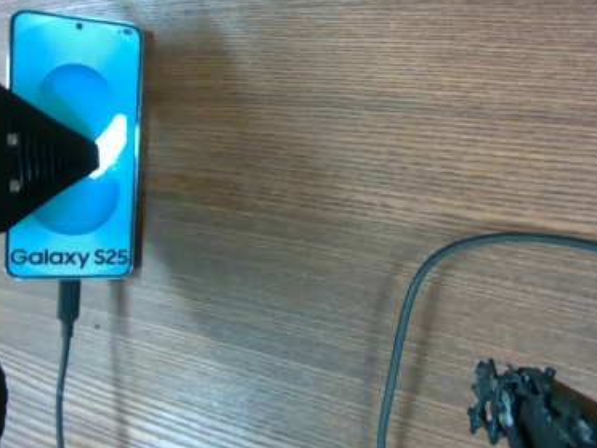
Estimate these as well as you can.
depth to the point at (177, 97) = 0.286 meters
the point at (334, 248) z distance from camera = 0.266 meters
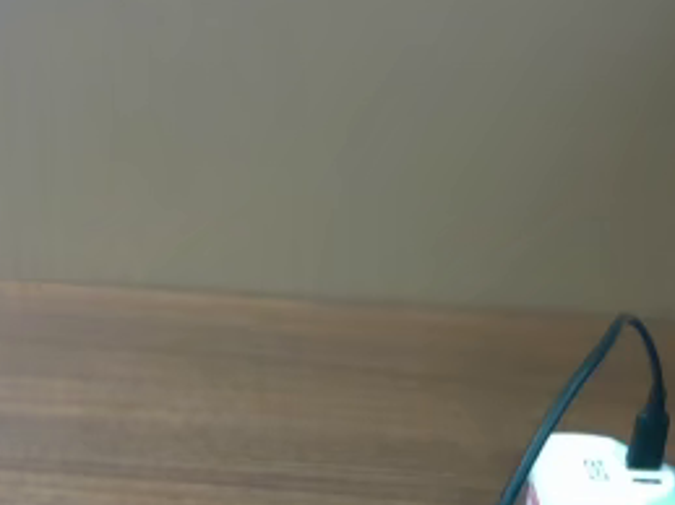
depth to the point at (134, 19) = 0.587 meters
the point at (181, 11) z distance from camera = 0.584 meters
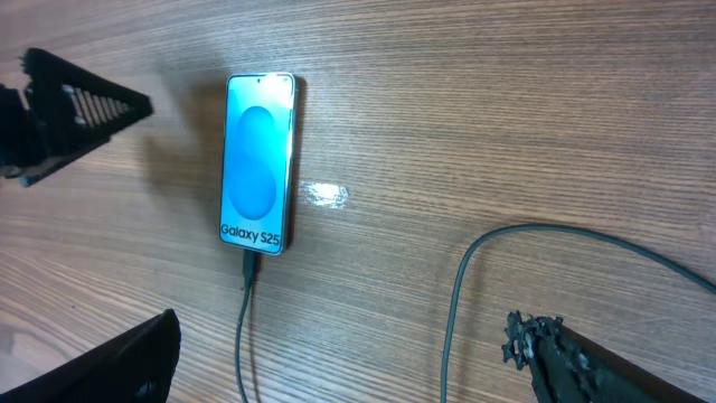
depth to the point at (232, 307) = 0.332 meters
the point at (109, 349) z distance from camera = 0.070 meters
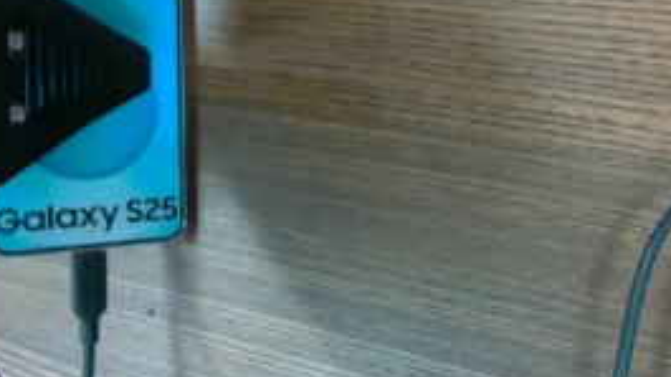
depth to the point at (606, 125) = 0.245 meters
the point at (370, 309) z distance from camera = 0.292 meters
